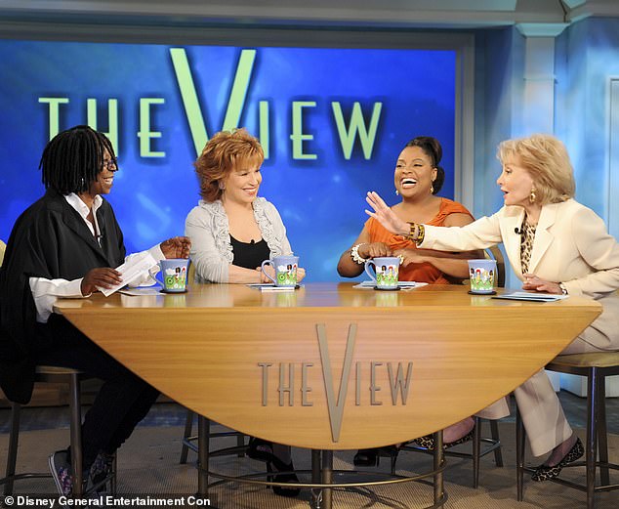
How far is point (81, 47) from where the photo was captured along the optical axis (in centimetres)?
550

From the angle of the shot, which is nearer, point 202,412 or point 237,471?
point 202,412

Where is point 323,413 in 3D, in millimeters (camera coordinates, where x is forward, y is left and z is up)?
(2547, -42, -478)

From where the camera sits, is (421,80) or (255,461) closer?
(255,461)

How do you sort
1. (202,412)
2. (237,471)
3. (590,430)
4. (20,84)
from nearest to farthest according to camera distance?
(202,412), (590,430), (237,471), (20,84)

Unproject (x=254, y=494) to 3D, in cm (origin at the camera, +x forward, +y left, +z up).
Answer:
(352, 23, -100)

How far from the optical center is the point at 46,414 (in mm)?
5094

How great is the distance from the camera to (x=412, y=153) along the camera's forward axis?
393 centimetres

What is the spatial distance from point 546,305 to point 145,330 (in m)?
1.21

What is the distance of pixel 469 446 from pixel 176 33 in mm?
3174

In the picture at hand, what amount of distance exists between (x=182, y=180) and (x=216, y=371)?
3.27 meters

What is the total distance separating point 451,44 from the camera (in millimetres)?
5785

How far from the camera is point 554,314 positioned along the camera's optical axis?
2566 millimetres

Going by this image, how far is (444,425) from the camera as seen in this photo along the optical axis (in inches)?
103

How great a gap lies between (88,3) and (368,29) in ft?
5.98

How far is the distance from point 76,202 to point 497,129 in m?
3.27

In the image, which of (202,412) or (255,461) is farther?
(255,461)

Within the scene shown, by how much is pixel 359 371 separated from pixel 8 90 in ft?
12.6

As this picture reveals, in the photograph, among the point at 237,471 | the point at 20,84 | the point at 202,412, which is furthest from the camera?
the point at 20,84

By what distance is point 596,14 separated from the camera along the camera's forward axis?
5160mm

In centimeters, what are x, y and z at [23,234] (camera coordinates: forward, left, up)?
(293, 99, 7)

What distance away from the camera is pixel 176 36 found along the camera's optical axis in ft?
18.1

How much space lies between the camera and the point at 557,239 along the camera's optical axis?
3.28 metres
